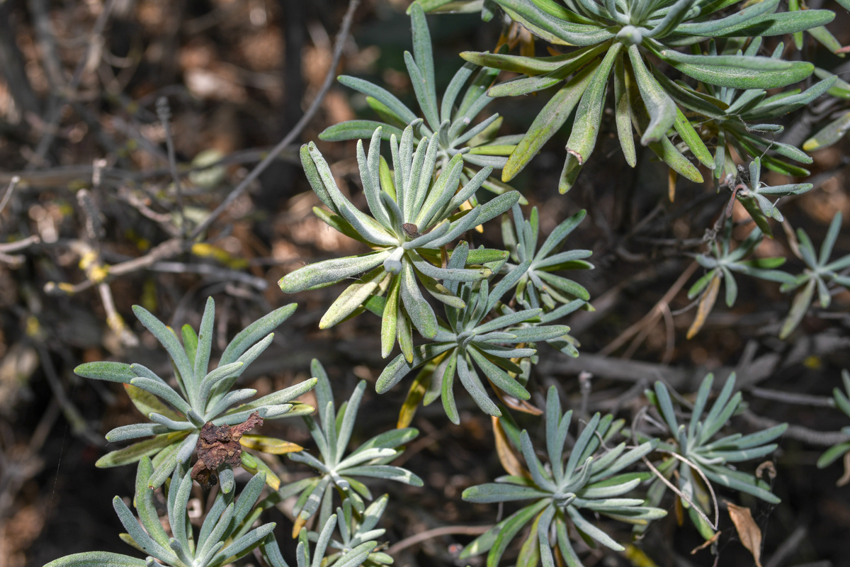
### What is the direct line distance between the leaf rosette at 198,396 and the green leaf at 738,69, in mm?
Measured in 3D, the distance from the leaf rosette at 198,396 to the green leaf at 738,69 is 203 millimeters.

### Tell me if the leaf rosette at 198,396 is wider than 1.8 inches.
Yes

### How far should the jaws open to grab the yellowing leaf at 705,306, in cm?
The real width of the yellowing leaf at 705,306 is roughly 0.6 centimeters.

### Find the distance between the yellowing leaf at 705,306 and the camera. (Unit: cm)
The estimated depth of the yellowing leaf at 705,306 from the camera is 30.2 centimeters.

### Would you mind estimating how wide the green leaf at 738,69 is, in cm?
The green leaf at 738,69 has a width of 0.9 centimeters.

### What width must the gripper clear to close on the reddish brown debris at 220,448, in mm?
To fit around the reddish brown debris at 220,448, the fingers should spread 16 millimeters.

